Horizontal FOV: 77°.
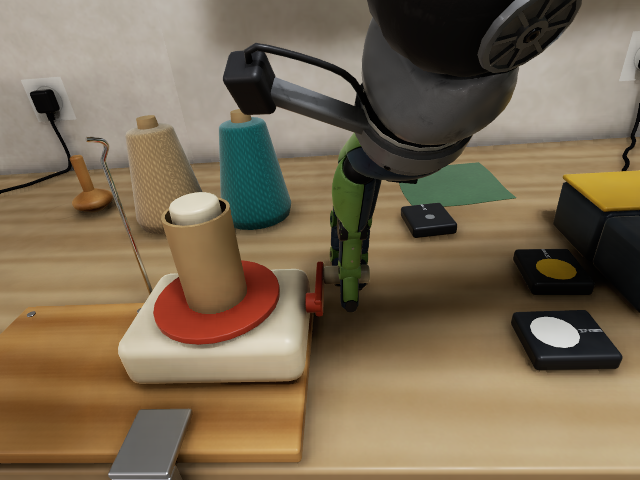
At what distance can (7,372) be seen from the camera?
0.342 m

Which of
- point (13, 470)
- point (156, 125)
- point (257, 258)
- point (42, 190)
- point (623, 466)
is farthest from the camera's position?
point (42, 190)

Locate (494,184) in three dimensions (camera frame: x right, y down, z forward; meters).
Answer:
(0.267, -0.085, 0.619)

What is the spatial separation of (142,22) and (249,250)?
48.0 cm

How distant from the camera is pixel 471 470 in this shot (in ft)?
0.847

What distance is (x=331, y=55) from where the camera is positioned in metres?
0.707

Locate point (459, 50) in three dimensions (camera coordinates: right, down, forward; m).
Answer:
(0.046, -0.063, 0.134)

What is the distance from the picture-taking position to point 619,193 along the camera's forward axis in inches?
16.58

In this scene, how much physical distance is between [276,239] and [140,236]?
0.197m

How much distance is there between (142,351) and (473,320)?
0.282 meters

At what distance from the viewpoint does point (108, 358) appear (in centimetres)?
34.7

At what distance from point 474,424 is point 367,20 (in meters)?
0.635

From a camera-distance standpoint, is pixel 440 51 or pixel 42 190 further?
pixel 42 190

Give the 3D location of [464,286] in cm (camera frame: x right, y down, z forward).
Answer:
(14.9, 4.8, 41.5)

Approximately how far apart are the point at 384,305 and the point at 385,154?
223 mm

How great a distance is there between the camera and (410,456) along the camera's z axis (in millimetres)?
268

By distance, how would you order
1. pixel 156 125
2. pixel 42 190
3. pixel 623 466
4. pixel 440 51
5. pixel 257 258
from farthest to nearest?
pixel 42 190 → pixel 156 125 → pixel 257 258 → pixel 623 466 → pixel 440 51

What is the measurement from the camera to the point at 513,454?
0.264 metres

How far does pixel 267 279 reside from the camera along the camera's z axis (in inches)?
13.29

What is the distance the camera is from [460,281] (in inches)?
16.64

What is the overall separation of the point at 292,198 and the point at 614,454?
485mm

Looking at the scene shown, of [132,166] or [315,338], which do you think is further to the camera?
[132,166]

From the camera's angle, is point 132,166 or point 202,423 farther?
point 132,166
